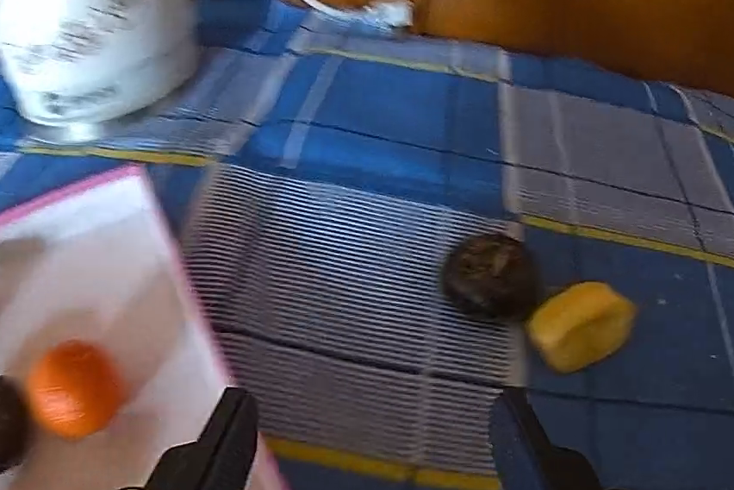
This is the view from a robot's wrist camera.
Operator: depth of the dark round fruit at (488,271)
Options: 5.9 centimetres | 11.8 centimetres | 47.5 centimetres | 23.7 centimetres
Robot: 23.7 centimetres
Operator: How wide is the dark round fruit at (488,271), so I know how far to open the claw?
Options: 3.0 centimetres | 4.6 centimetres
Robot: 4.6 centimetres
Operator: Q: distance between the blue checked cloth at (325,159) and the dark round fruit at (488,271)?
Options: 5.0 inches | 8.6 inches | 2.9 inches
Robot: 5.0 inches
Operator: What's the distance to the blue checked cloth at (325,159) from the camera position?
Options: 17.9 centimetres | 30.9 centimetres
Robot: 30.9 centimetres
